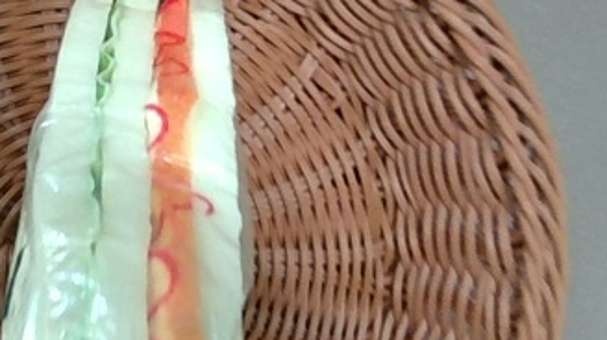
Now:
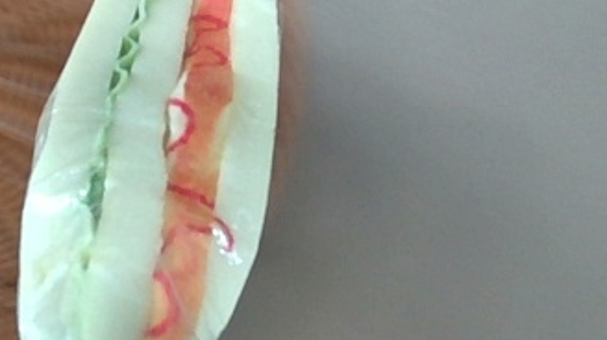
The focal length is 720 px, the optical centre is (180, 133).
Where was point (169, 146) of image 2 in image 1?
moved
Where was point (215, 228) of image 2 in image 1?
moved
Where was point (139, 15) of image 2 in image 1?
moved
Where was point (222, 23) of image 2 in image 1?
moved
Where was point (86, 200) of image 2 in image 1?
moved
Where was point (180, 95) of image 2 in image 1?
moved
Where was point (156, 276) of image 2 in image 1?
moved
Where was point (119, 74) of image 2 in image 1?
moved
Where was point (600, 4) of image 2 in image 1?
out of view
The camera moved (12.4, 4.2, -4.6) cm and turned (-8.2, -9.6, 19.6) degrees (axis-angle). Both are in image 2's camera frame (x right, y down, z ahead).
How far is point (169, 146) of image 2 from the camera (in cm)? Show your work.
Same point in image 1: it moved, so can't triangulate
Estimated depth ≈ 13.8 cm
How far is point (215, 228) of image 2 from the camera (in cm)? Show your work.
Same point in image 1: it moved, so can't triangulate
Estimated depth ≈ 13.4 cm
